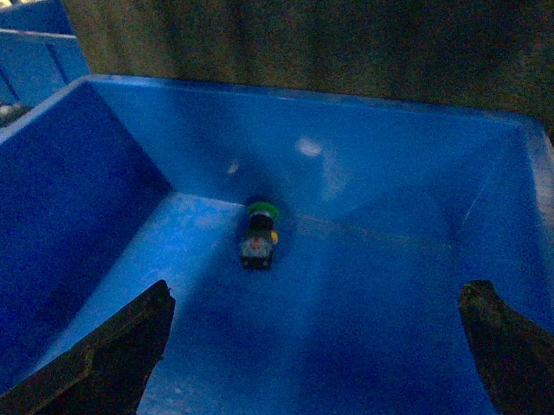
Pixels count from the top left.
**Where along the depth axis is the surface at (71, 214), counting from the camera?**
approx. 40.7 cm

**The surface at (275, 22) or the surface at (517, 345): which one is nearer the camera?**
the surface at (517, 345)

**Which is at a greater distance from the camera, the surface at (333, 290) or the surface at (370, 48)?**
the surface at (333, 290)

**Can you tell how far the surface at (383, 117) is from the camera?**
approx. 30.9 cm

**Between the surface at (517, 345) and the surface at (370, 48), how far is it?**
approx. 27.2 cm

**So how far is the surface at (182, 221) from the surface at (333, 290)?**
approx. 21.8 cm

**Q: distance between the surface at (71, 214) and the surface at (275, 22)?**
approx. 31.0 cm

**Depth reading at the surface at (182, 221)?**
approx. 46.2 cm

